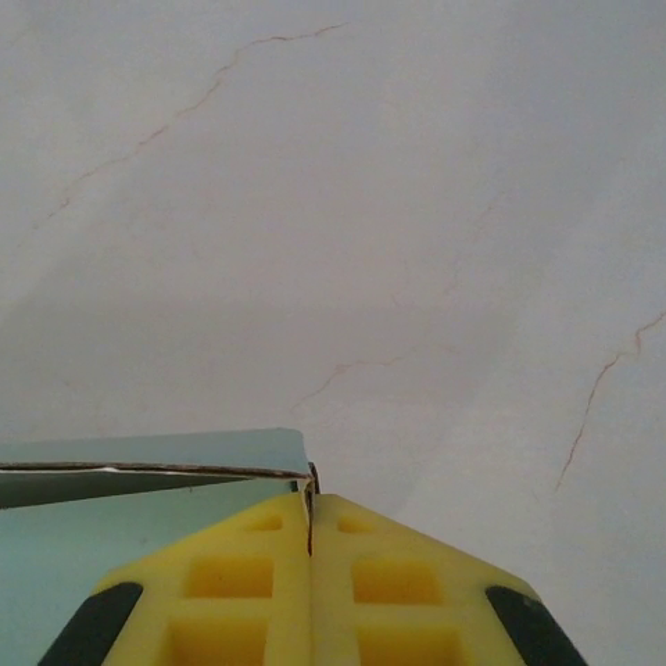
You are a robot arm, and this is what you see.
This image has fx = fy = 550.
Prompt: Going 5 centimeters along the direction the fingers point: short of the box at 18,548 still?
1) No
2) Yes
Response: 2

Prompt: Compute the lateral displacement of the box at 18,548 from the center of the fingertips.
1) right 12 centimeters
2) left 12 centimeters
Response: 2

